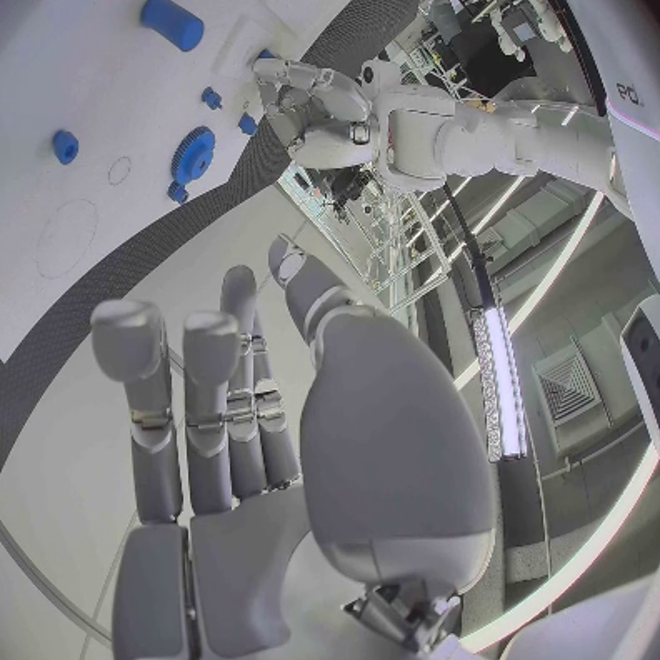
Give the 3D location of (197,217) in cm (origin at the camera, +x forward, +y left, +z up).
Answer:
(37.9, 25.5, 18.4)

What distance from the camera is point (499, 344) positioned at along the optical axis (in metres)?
0.59

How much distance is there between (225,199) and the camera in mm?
457

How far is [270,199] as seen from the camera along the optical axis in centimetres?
122.6

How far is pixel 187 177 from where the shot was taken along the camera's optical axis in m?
0.22

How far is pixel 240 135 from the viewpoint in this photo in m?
0.29

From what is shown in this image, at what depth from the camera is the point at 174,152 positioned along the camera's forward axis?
0.597ft

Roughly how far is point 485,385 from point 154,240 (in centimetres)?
83.1

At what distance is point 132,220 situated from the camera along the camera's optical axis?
185mm

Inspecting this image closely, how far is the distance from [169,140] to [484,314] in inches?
32.05

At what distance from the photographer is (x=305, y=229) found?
1.41m

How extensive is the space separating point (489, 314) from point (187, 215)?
0.82m

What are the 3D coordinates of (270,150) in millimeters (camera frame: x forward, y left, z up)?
(470, 132, 347)

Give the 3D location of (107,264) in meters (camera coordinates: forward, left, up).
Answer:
(0.185, 0.263, 0.072)

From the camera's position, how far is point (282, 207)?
1288 millimetres

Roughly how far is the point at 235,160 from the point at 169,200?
159 millimetres
